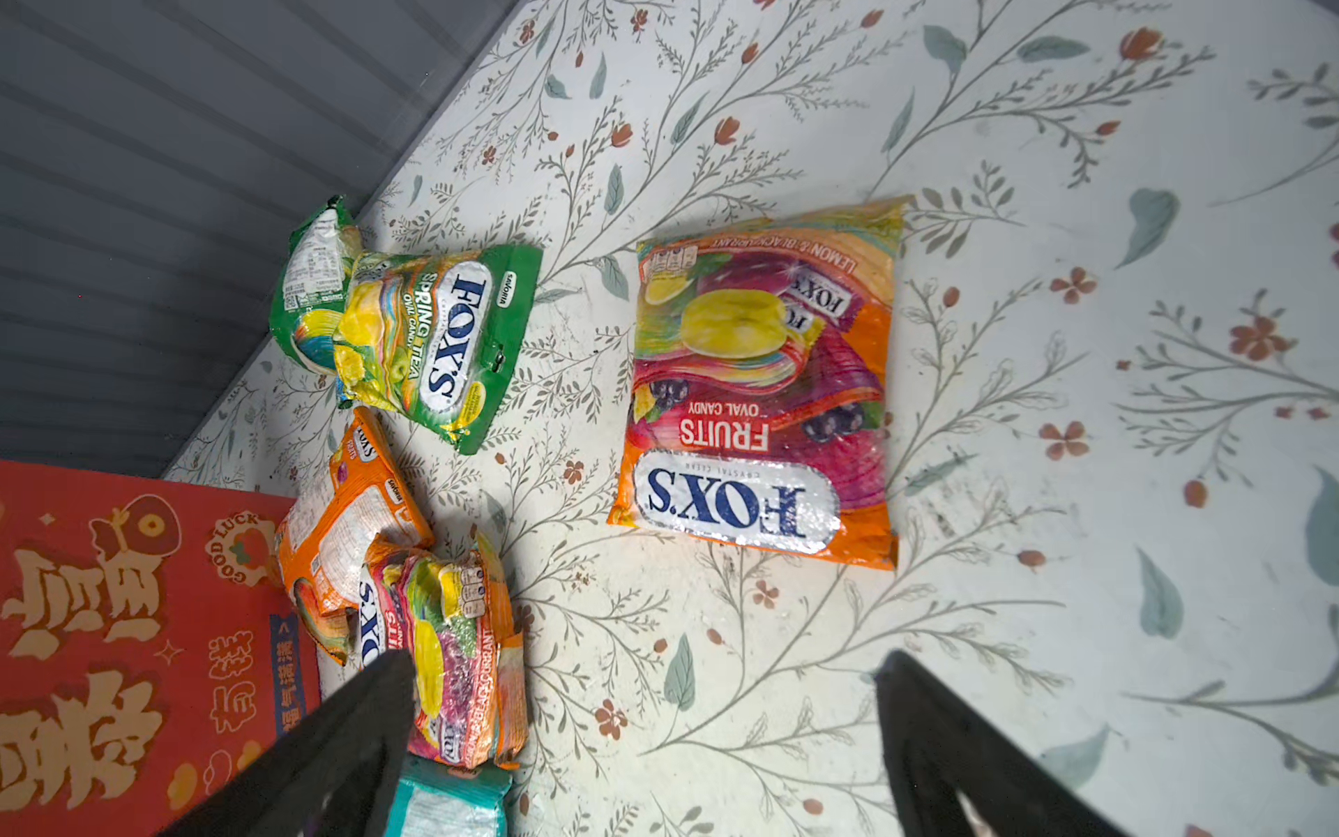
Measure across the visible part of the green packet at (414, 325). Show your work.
Physical span ≈ 12.0 cm
Opposite edges: (345, 306), (517, 355)
Apparent span = √((517 − 345)² + (355 − 306)²) = 179 px
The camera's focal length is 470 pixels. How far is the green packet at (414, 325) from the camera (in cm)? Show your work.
Distance from the camera = focal length × physical span / apparent span = 470 × 12.0 / 179 = 31.5 cm
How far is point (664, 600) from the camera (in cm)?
24.7
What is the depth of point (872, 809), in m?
0.188
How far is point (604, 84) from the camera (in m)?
0.317
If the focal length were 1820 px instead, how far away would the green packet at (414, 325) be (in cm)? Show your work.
Distance from the camera = focal length × physical span / apparent span = 1820 × 12.0 / 179 = 122.0 cm
